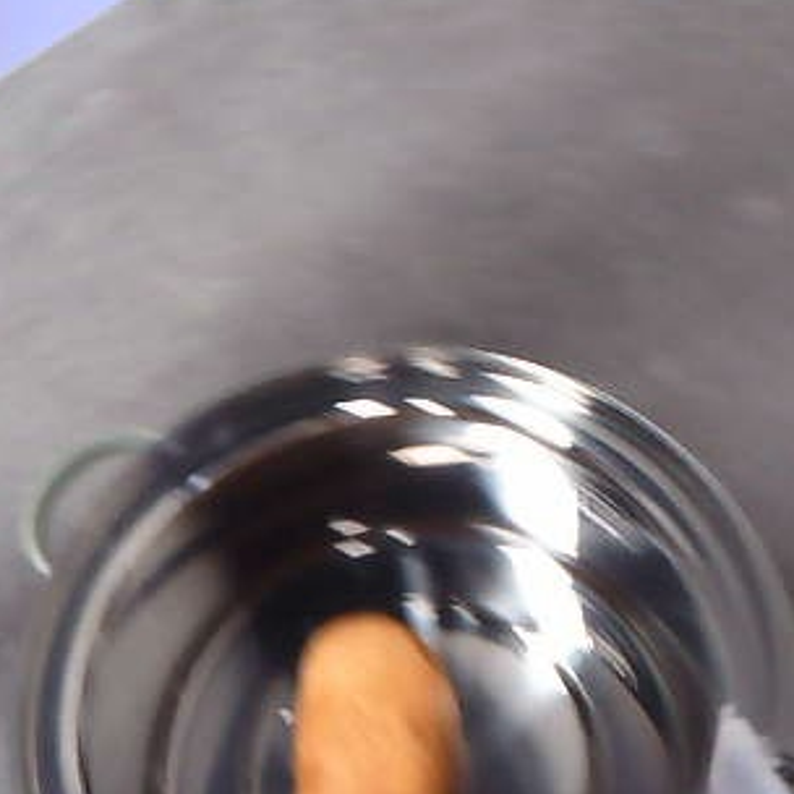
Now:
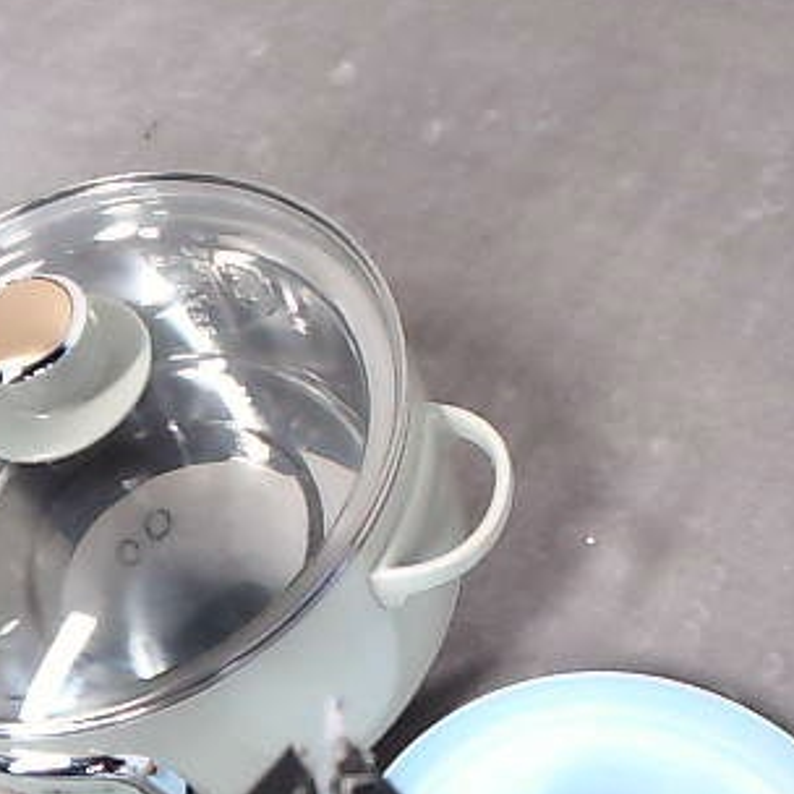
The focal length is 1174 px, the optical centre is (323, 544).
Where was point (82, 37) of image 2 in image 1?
[472, 72]
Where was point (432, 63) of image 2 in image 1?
out of view
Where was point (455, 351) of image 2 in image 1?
out of view
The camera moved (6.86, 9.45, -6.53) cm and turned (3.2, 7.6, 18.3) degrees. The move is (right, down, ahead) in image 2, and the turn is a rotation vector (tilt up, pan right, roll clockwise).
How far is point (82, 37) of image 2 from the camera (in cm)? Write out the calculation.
Match in image 1: (472, 72)
Lens distortion: small
With the camera's turn undone = (472, 72) rotated by (-3.2, -7.6, -18.3) degrees = (175, 148)
Parallax in y = 148 - 37 = 111 px
Pixels from centre = 148 - 544 = -396 px
Depth = (focal length * move down - pixels from centre * move ahead) / parallax = (1174 * 9.45 - (-396) * (-6.53)) / 111 = (11094.3 - 2585.88) / 111 = 8508.42 / 111 = 76.7 cm
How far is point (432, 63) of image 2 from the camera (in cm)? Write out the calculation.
Match in image 1: out of view, so can't triangulate
Depth ~ 68.4 cm
